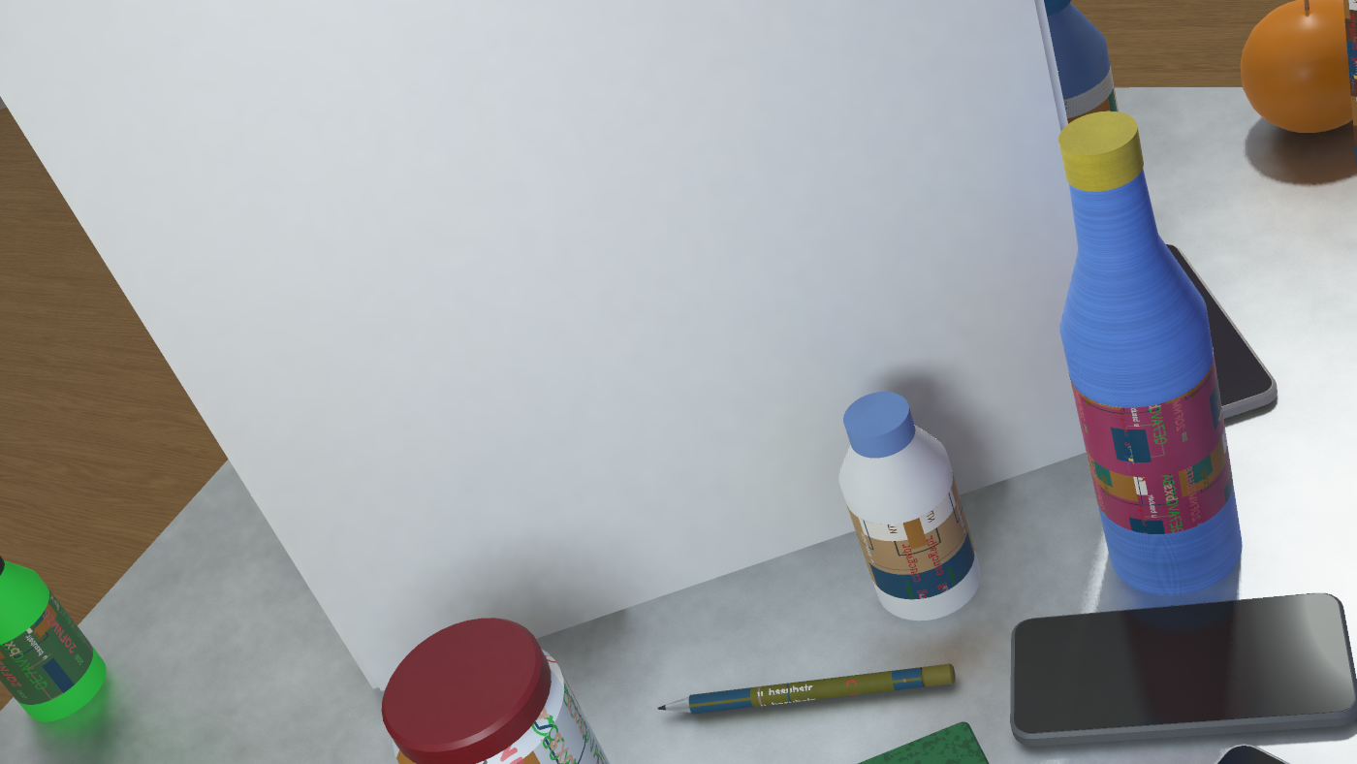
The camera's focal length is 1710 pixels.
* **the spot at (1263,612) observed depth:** 743mm.
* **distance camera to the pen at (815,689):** 788mm.
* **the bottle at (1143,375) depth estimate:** 697mm.
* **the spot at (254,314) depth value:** 747mm.
